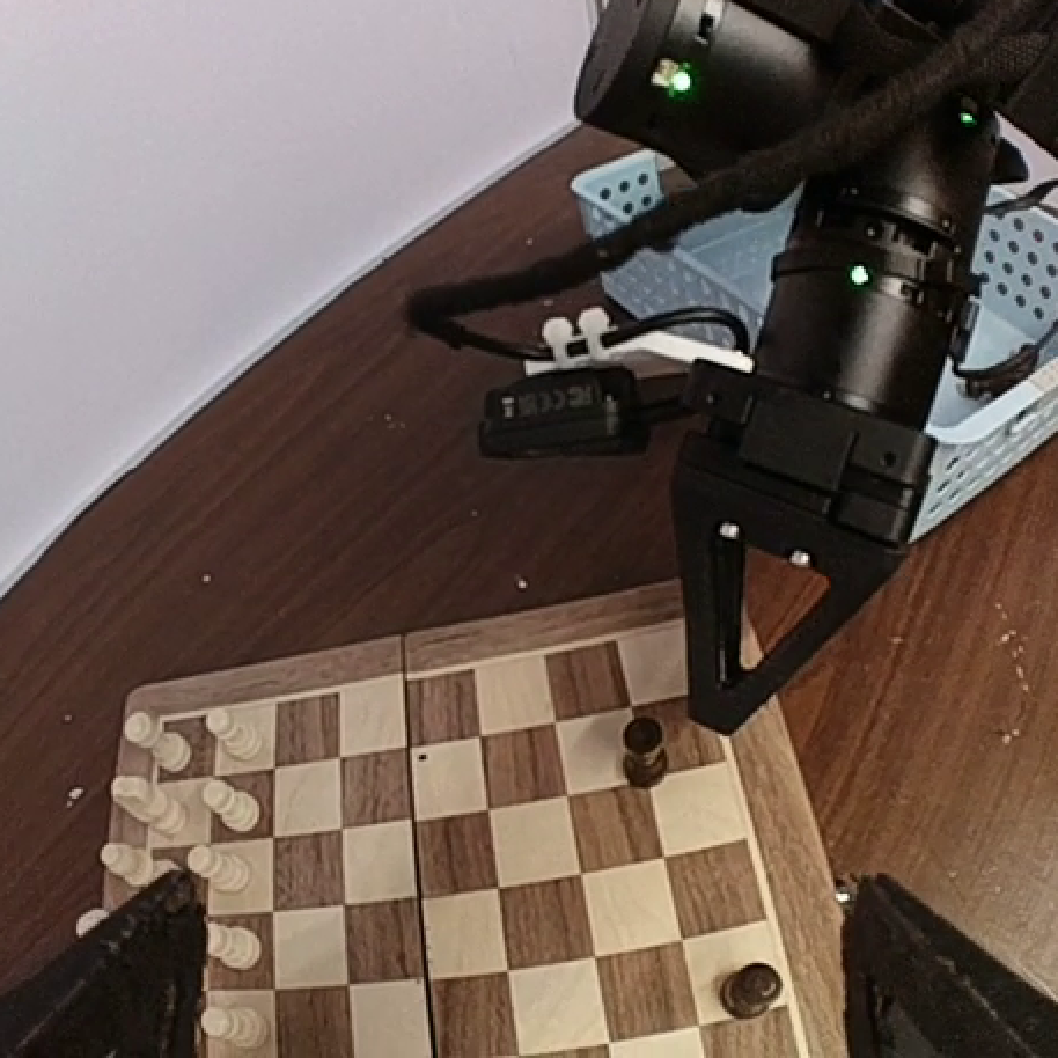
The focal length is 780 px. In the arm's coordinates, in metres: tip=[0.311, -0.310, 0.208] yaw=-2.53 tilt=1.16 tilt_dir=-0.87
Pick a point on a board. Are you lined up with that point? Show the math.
Board: at (468, 890)
Going straight down, the gripper lands at: (622, 1025)
Gap right in the image ≈ -0.053 m
Gap up in the image ≈ 0.051 m
Image right, in the arm's axes = (cos(yaw), sin(yaw)) = (cos(-2.53), sin(-2.53)) = (-0.819, -0.574)
Image up, in the arm's axes = (-sin(yaw), cos(yaw)) = (0.574, -0.819)
Move = gap right × image right + gap up × image up = -0.053 × (-0.819, -0.574) + 0.051 × (0.574, -0.819) = (0.073, -0.011) m
New position = tip + move = (0.311, -0.310) + (0.073, -0.011) = (0.384, -0.321) m
Distance to move = √(0.073² + (-0.011)²) = 0.074 m
Lined up (within 0.02 m)? 0.074 ≥ 0.02, so no
